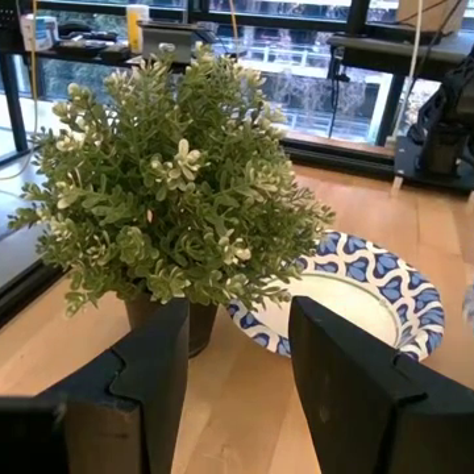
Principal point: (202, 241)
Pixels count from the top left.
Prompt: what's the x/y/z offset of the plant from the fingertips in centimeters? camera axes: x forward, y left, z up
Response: (12.7, 2.4, 3.3)

